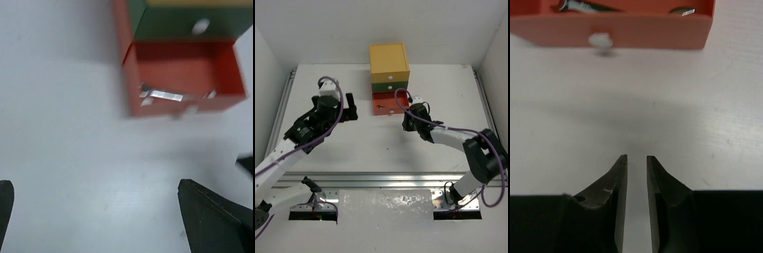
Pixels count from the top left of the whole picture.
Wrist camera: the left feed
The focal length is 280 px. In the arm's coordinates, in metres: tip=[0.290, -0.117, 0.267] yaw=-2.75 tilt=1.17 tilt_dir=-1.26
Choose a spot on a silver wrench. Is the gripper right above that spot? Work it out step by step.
Silver wrench: at (164, 94)
Spot straight below the gripper: (70, 216)
Offset right in the image ≈ 0.160 m
Offset up in the image ≈ 0.213 m
Image right, in the arm's axes = (cos(yaw), sin(yaw)) = (cos(-2.75), sin(-2.75)) = (-0.924, -0.382)
Image up, in the arm's axes = (-sin(yaw), cos(yaw)) = (0.382, -0.924)
Move = offset right * image right + offset up * image up = 0.160 * (-0.924, -0.382) + 0.213 * (0.382, -0.924) = (-0.066, -0.258) m
Target = tip + move = (0.290, -0.117) + (-0.066, -0.258) = (0.224, -0.375) m
Distance to move = sqrt((-0.066)^2 + (-0.258)^2) = 0.266 m
Lined up (within 0.02 m)? 0.266 >= 0.02, so no
